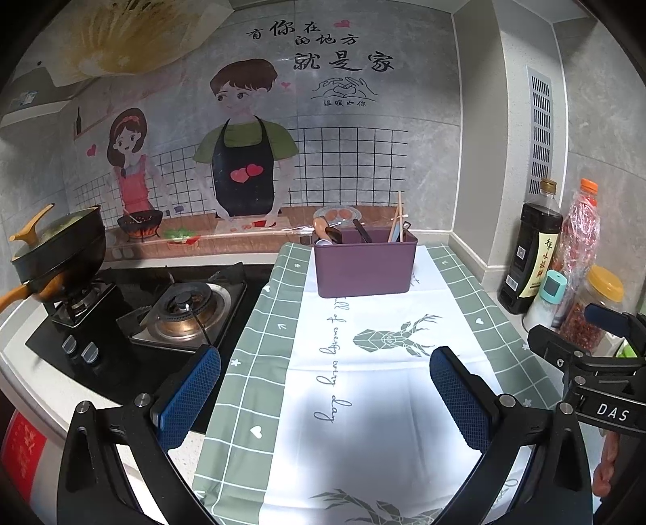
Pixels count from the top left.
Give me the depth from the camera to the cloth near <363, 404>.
Approximately 27.3 centimetres.
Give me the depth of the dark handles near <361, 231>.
Approximately 48.3 centimetres.
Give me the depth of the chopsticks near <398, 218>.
Approximately 49.6 centimetres.
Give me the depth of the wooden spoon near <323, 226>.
Approximately 45.9 centimetres.
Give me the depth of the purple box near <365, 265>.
Approximately 43.8 centimetres.
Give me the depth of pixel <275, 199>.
Approximately 59.3 centimetres.
